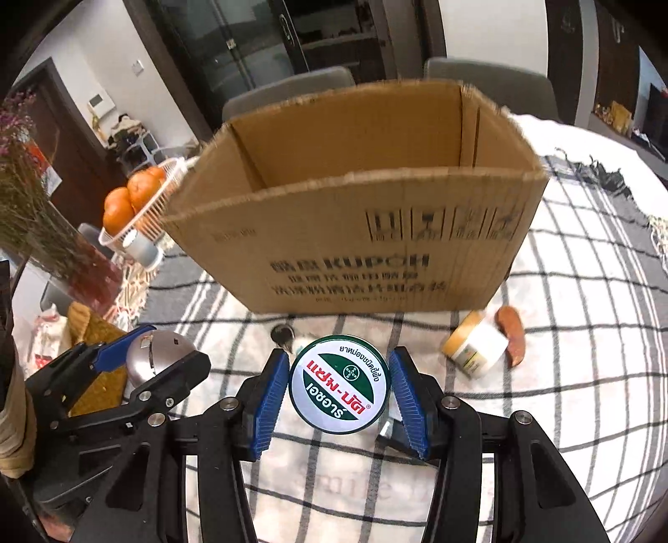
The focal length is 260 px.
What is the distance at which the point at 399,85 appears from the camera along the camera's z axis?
165mm

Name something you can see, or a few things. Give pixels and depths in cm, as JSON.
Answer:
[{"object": "round green-and-white tin", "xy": [339, 390], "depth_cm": 11.0}, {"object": "box", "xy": [346, 234], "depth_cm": 13.6}, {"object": "small white jar", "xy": [476, 344], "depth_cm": 16.0}]

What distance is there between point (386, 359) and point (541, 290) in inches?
6.74

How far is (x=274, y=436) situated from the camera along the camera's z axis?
194 mm

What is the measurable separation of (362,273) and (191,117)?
1790mm

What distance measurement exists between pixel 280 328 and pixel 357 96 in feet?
0.750

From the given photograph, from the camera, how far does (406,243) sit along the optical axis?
0.449ft

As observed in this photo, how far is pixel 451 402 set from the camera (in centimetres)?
7.6

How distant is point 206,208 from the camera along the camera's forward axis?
127mm

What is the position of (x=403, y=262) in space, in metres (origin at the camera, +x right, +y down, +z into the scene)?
(0.040, -0.015, 0.153)

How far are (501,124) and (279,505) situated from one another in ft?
1.098

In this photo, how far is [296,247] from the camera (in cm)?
15.1

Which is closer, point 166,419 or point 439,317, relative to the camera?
point 166,419

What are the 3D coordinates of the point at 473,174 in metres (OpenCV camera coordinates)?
(0.058, -0.048, 0.091)

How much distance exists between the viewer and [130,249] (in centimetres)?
32.1

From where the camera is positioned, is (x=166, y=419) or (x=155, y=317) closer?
(x=166, y=419)

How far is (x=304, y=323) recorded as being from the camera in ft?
0.805
